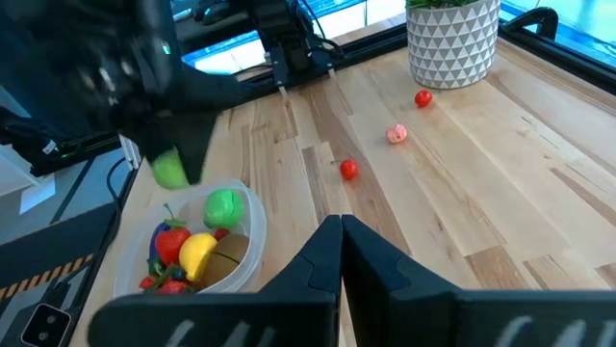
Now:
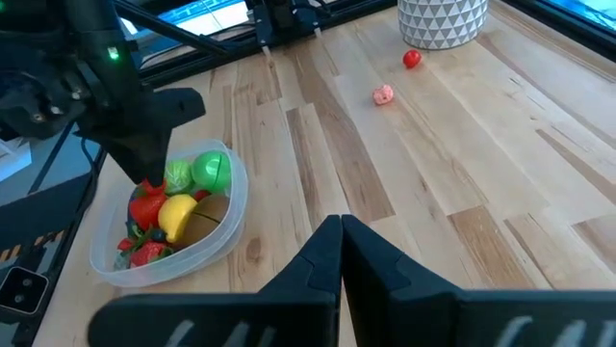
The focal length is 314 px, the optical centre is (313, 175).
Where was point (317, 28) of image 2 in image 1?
[331, 69]
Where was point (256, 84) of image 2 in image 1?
[273, 123]
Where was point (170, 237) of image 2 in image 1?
[190, 276]
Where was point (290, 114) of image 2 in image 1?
[306, 152]
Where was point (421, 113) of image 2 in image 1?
[434, 151]
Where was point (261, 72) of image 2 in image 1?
[278, 111]
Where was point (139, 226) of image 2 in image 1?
[160, 262]
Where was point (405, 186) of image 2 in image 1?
[421, 225]
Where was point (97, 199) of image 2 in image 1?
[120, 236]
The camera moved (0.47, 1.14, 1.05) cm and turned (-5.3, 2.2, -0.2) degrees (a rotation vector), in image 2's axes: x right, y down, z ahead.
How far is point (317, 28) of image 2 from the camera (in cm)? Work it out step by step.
Same point in image 1: (331, 69)
Lens distortion: small
With the camera's turn undone = (331, 69) rotated by (5.3, -2.2, 0.2) degrees = (320, 36)
Disparity in y = 36 - 28 = 8 px, too small to triangulate
Depth by eye ≈ 62.6 cm
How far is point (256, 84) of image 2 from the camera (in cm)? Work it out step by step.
Same point in image 1: (273, 123)
Lens distortion: small
With the camera's turn undone = (273, 123) rotated by (5.3, -2.2, 0.2) degrees = (260, 92)
Disparity in y = 92 - 84 = 8 px, too small to triangulate
Depth by eye ≈ 56.3 cm
